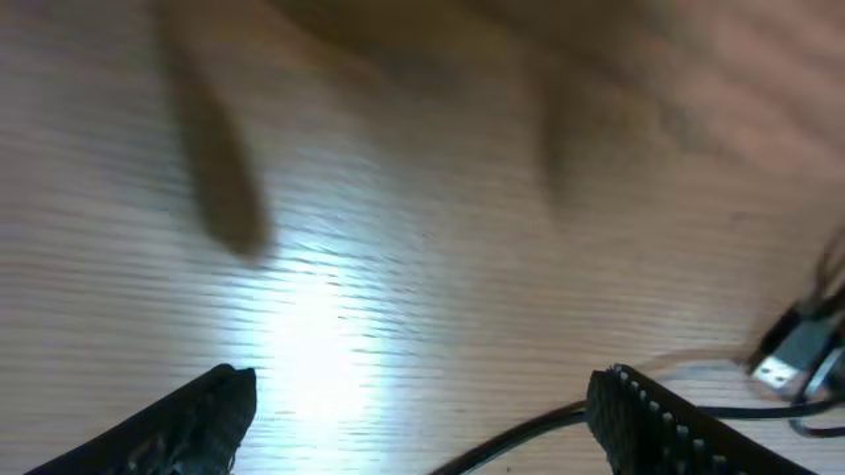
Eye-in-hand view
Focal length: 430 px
<question>Tell me how much farther the gripper must advance to line up with the black plug at (x=788, y=359).</question>
<answer>Approx. 7.0 cm.</answer>
<question>How far do I need to slide sideways to line up with the black plug at (x=788, y=359)?</question>
<answer>15.6 cm to the right.</answer>
